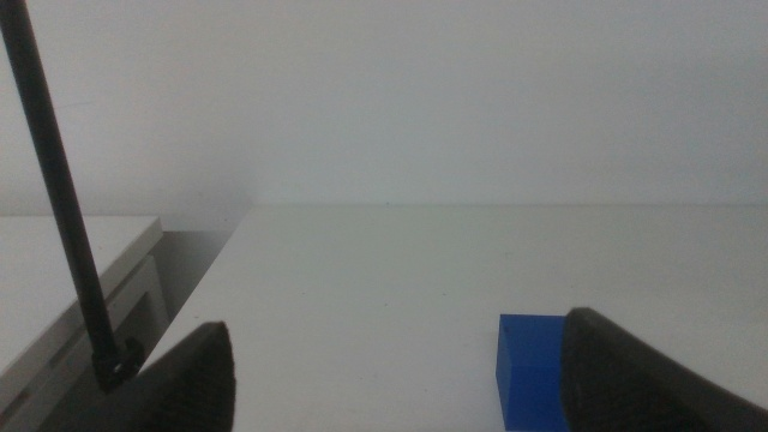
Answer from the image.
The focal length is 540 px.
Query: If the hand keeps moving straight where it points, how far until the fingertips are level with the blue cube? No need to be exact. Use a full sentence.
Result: Measured along the approach axis, the fingertips are short of the blue cube by 182 millimetres.
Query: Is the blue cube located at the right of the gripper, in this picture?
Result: Yes
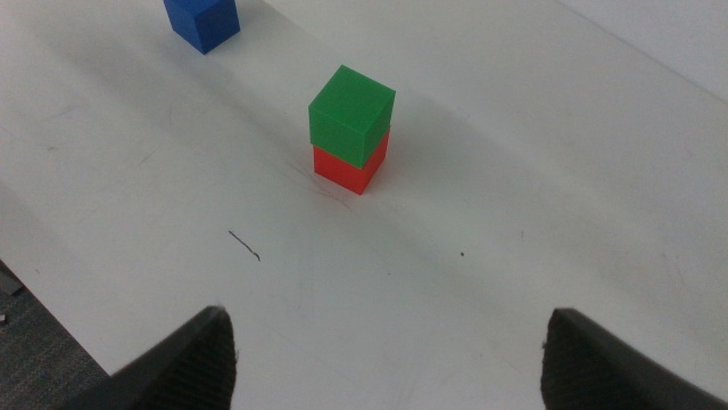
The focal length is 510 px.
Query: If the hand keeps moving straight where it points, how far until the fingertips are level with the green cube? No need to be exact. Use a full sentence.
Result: Measured along the approach axis, the fingertips are short of the green cube by 296 millimetres.
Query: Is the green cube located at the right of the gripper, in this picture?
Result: No
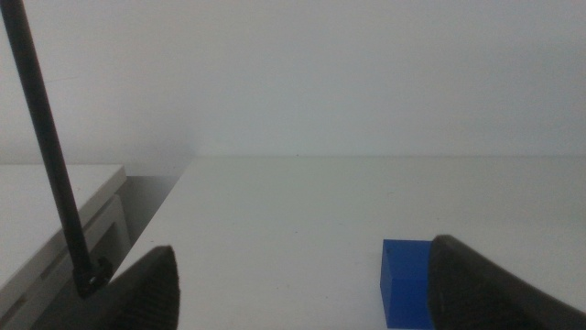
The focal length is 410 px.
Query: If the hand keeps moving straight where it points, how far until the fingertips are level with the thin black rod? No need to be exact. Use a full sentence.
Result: Measured along the approach axis, the fingertips are short of the thin black rod by 298 millimetres.
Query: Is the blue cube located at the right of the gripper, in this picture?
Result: Yes
